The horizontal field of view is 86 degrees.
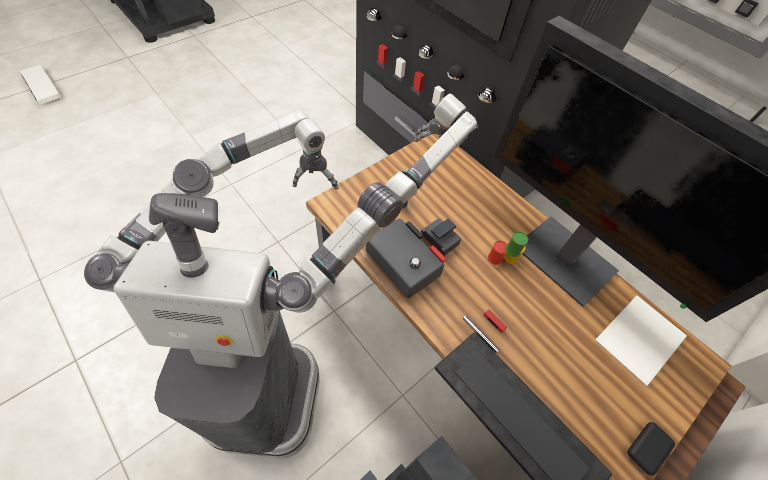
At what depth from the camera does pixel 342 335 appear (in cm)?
228.2

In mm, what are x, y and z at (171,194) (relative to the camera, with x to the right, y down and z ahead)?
(-480, -103, 927)

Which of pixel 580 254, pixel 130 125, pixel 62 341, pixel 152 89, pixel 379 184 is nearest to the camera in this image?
pixel 379 184

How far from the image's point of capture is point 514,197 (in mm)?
1929

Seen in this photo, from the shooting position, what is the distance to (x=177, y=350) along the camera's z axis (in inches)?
51.70

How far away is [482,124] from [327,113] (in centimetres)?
154.4

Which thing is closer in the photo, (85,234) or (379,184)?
(379,184)

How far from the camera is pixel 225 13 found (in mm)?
4010

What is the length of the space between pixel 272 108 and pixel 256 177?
73.9cm

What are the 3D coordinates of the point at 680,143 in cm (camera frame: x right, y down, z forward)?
(79.1, -25.7, 109.5)

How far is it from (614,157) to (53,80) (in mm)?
4079

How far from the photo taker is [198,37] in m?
3.761

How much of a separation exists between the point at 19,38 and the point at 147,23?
112.2cm

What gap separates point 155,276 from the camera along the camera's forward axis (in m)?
1.038

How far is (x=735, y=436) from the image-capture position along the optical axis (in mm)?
1667

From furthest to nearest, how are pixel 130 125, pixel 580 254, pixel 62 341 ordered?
pixel 130 125, pixel 62 341, pixel 580 254

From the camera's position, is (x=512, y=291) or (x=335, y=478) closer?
(x=512, y=291)

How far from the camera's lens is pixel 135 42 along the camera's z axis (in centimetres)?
365.9

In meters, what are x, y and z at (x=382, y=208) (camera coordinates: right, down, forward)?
(-0.004, -0.086, 1.123)

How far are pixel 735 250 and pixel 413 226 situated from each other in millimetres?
1001

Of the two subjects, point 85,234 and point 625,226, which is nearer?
point 625,226

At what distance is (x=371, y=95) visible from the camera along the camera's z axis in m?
2.808

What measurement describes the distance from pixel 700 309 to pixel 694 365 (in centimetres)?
35.1
